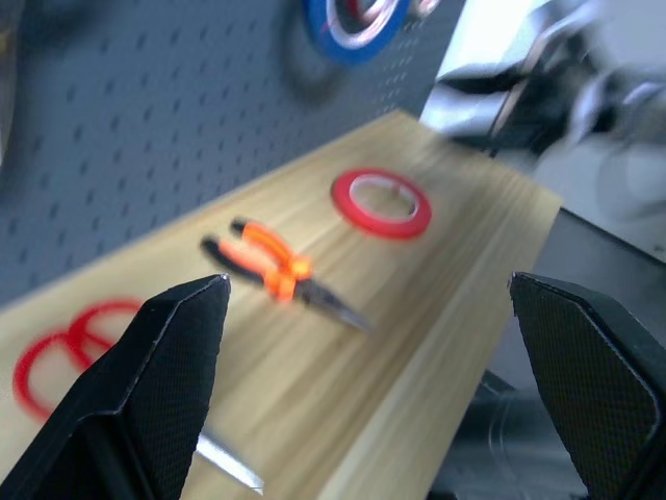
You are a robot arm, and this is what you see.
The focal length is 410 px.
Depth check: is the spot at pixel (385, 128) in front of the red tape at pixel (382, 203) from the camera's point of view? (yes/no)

No

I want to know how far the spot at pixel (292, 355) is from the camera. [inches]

12.5 in

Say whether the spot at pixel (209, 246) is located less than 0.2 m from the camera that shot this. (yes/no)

No

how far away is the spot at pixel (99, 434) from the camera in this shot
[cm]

5.8 cm

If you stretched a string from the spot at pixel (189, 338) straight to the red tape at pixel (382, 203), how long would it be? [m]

0.413 m

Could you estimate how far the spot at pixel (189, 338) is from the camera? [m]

0.079 m

